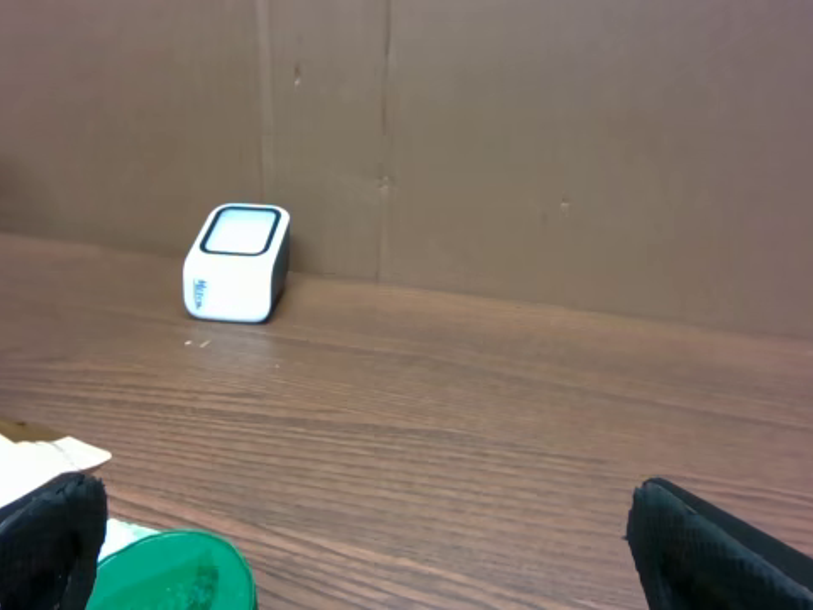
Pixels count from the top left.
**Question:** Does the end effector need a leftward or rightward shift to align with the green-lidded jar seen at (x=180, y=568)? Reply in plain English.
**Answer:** Measured against the claw, the green-lidded jar seen at (x=180, y=568) lies left.

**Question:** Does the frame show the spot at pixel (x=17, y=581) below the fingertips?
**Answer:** Yes.

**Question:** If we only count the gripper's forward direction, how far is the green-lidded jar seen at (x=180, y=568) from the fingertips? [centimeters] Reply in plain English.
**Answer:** Looking down the gripper's axis, the fingertips are behind the green-lidded jar seen at (x=180, y=568) by 6.9 cm.

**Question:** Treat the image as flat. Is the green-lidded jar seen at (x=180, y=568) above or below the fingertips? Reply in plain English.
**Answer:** The green-lidded jar seen at (x=180, y=568) appears below the fingertips in the image.

